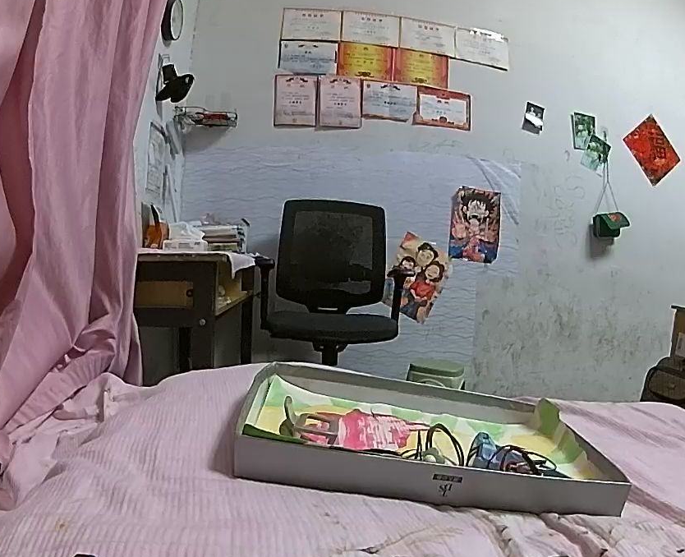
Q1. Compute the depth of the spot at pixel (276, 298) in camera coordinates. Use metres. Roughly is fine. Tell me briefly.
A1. The depth of the spot at pixel (276, 298) is 2.16m.

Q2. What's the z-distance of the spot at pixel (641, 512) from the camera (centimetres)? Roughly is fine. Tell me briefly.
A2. The spot at pixel (641, 512) sits 36cm from the camera.

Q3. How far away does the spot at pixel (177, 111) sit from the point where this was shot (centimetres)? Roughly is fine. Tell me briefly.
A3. In this image, the depth of the spot at pixel (177, 111) is roughly 212cm.

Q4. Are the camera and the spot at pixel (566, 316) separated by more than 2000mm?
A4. yes

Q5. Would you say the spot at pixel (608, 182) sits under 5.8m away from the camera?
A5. yes

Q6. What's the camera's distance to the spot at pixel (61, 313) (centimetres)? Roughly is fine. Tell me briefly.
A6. The camera is separated from the spot at pixel (61, 313) by 88cm.

